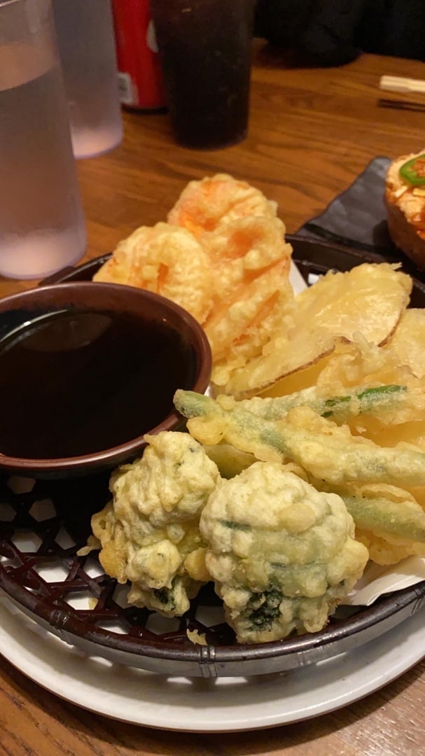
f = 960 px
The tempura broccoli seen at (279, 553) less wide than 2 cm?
no
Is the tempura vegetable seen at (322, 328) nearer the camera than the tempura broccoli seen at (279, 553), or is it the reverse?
Of the tempura vegetable seen at (322, 328) and the tempura broccoli seen at (279, 553), the shallower in depth is the tempura broccoli.
